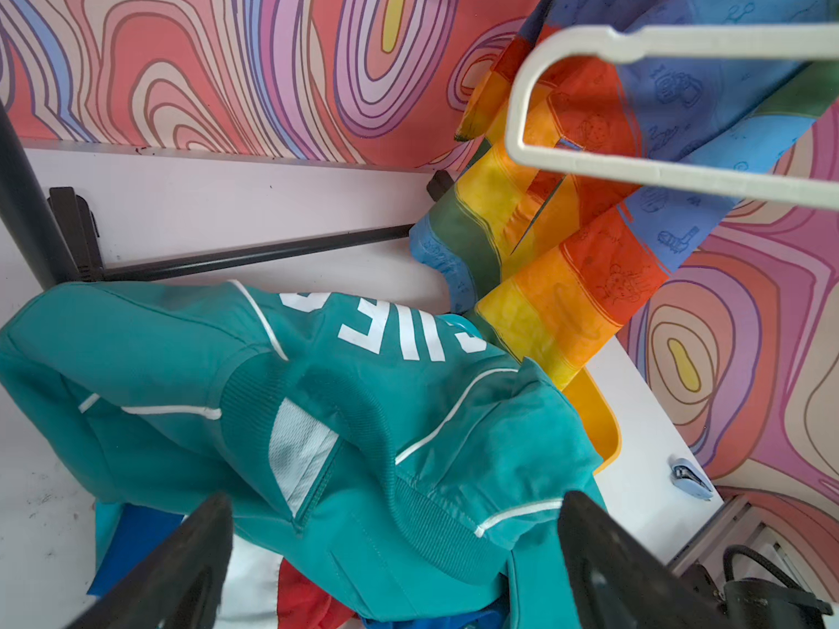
Tell me how much farther the gripper must advance to line up with the teal jacket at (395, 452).
Options: 0.033 m | 0.106 m | 0.072 m | 0.048 m
-> 0.106 m
Does the hand's line of travel pass the teal jacket at a distance of 0.04 m or less?
Options: Yes | No
-> No
